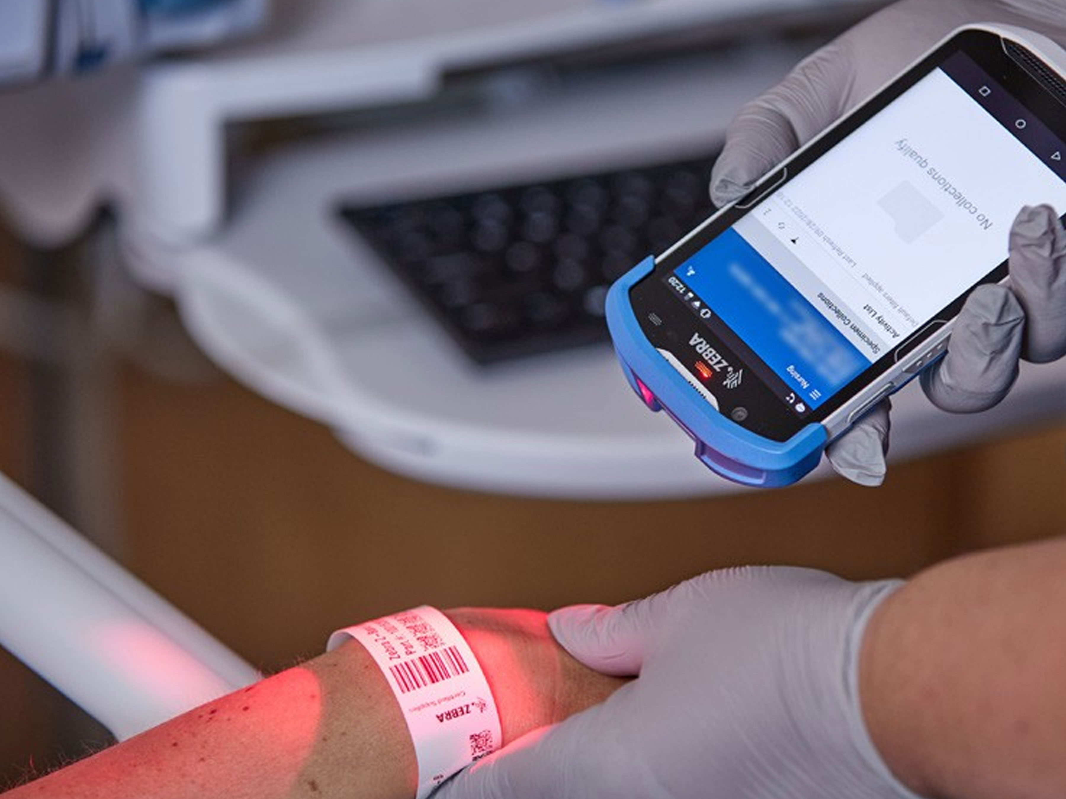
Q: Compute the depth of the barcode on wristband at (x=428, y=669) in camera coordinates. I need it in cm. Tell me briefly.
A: That's 67.6 cm.
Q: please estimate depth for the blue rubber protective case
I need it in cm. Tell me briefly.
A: The blue rubber protective case sits about 67.2 cm away.
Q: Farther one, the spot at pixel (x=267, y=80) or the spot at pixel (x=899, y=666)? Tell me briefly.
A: The spot at pixel (x=267, y=80) sits farther back.
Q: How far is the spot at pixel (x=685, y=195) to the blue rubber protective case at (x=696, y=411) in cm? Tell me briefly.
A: Roughly 29.5 cm in a straight line.
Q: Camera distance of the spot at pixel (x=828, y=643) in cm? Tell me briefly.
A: It's about 59.8 cm away.
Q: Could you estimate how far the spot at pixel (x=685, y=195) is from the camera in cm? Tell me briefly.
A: About 95.4 cm from the camera.
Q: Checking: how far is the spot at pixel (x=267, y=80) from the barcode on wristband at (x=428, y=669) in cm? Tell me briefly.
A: 35.6 cm
